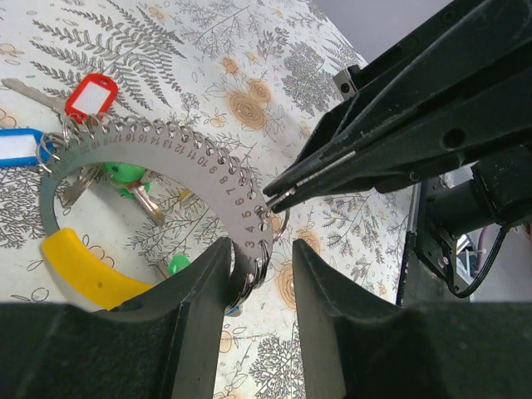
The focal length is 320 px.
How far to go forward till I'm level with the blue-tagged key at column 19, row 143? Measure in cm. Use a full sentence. Along the tool axis, the blue-tagged key at column 19, row 143 sits beyond the tool tip by 5.5cm.
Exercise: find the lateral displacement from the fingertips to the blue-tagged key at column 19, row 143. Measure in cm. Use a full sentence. In the left-right direction, the blue-tagged key at column 19, row 143 is displaced from the claw by 13.1cm left.
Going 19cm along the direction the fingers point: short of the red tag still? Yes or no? no
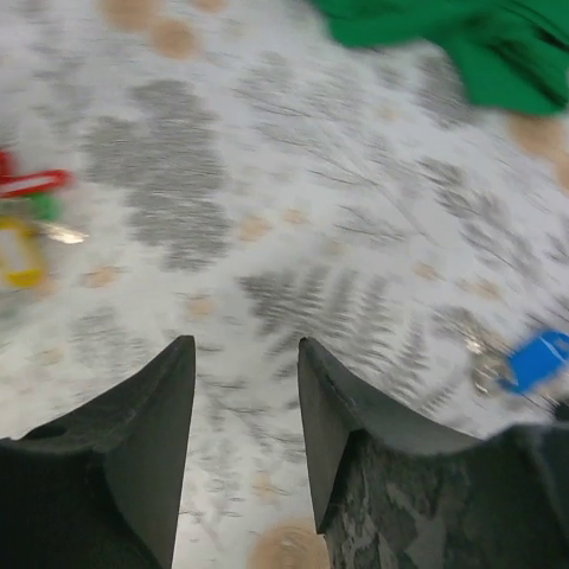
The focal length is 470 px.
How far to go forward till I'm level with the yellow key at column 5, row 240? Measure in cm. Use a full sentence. Along the tool axis, the yellow key at column 5, row 240 sits beyond the tool tip by 11.1cm.
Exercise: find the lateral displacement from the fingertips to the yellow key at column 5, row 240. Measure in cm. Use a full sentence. In the left-right direction, the yellow key at column 5, row 240 is displaced from the claw by 14.0cm left.
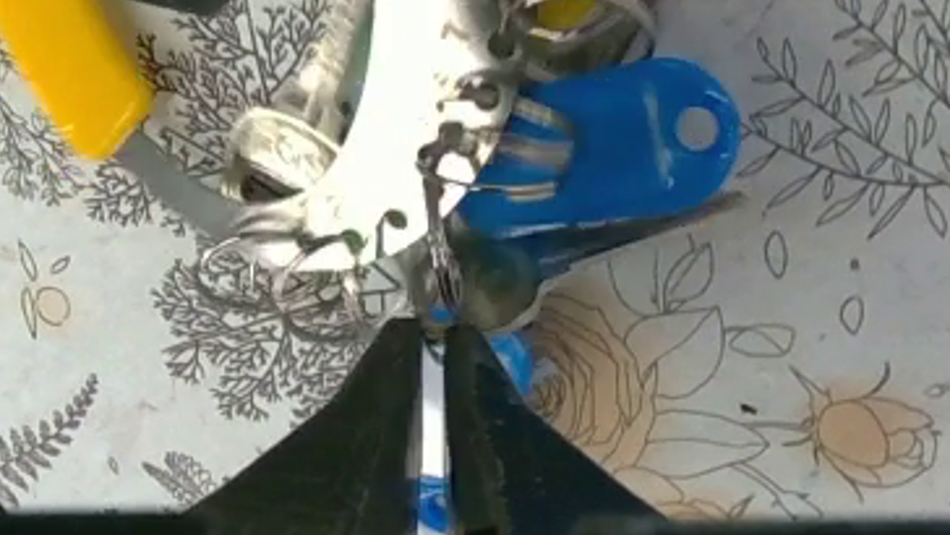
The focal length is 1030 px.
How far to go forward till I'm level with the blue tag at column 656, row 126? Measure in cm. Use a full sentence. Along the tool axis, the blue tag at column 656, row 126 sits beyond the tool tip by 2.2cm.
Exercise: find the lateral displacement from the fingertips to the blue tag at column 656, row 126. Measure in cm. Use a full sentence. In the left-right direction, the blue tag at column 656, row 126 is displaced from the claw by 3.2cm right.
